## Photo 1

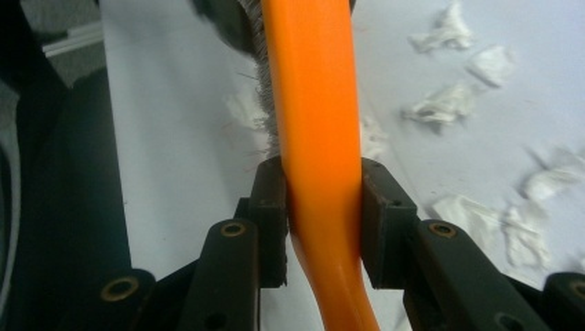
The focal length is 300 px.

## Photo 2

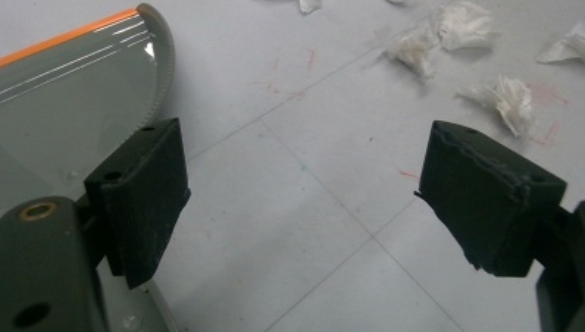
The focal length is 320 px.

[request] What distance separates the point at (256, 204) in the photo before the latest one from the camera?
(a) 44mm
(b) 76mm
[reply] (b) 76mm
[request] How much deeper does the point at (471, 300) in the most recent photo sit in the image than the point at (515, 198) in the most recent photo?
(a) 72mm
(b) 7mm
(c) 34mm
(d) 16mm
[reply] (a) 72mm
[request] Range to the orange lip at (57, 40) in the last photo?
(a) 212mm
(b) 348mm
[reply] (a) 212mm
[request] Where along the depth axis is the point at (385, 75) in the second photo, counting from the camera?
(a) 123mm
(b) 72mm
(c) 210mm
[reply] (c) 210mm
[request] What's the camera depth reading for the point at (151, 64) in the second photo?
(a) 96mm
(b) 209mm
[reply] (b) 209mm
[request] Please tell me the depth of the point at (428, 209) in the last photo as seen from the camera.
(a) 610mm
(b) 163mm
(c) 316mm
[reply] (b) 163mm
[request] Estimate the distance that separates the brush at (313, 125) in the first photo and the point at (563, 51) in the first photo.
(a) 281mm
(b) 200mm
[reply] (a) 281mm
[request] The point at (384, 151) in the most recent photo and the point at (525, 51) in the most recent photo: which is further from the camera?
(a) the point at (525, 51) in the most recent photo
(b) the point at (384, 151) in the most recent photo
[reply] (a) the point at (525, 51) in the most recent photo
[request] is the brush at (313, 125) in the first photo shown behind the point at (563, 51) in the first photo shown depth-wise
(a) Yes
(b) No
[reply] (b) No
